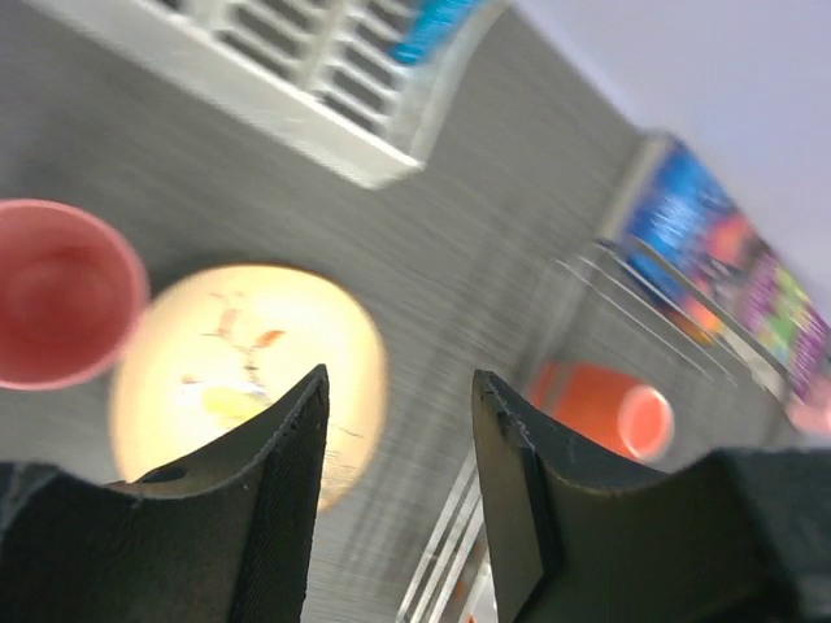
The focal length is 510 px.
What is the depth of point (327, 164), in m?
0.41
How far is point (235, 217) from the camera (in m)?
0.38
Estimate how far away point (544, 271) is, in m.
0.52
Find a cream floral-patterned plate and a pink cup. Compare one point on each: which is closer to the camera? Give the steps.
Cream floral-patterned plate: pixel (235, 334), depth ≈ 37.9 cm
Pink cup: pixel (73, 279), depth ≈ 29.3 cm
Compare the depths: 29.3 < 37.9
Answer: pink cup
